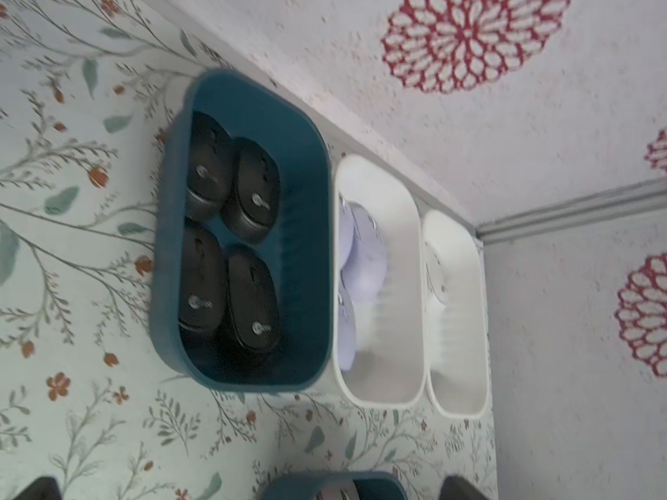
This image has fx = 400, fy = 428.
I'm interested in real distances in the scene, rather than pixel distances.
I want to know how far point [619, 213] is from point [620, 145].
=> roughly 15.5 cm
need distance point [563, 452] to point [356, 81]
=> roughly 66.3 cm
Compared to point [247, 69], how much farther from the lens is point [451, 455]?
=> roughly 15.1 cm
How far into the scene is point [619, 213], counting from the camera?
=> roughly 77.2 cm
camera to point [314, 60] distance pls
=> roughly 49.1 cm
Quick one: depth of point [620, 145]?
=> roughly 65.9 cm
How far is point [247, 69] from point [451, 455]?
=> roughly 55.7 cm
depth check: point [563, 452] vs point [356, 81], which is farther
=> point [563, 452]
